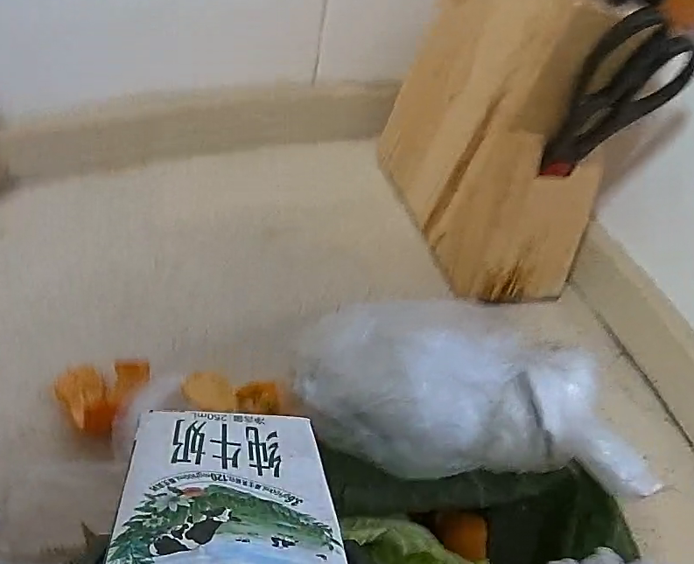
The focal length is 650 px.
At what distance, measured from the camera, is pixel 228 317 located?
345 mm

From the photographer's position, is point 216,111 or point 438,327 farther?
point 216,111

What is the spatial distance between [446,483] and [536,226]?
0.189m

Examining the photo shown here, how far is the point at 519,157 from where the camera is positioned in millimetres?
342

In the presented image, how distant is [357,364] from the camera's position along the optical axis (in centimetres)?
22.5

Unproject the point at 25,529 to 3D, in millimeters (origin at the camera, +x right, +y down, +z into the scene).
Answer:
(-125, 95, 221)

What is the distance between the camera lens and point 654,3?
27.5cm

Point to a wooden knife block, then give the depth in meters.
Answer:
(496, 135), 0.341 meters

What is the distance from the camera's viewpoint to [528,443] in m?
0.218

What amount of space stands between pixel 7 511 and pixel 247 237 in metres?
0.219

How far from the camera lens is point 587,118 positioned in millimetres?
313

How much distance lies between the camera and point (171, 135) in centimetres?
43.3

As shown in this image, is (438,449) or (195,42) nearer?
(438,449)

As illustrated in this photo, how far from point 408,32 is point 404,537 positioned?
38.4cm

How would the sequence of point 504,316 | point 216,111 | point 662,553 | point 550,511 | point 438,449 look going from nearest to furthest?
point 438,449 → point 550,511 → point 662,553 → point 504,316 → point 216,111

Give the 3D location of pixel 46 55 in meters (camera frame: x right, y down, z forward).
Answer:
(-0.179, -0.150, 0.364)

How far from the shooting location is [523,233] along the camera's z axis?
370mm

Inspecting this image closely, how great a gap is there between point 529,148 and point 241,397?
0.659 feet
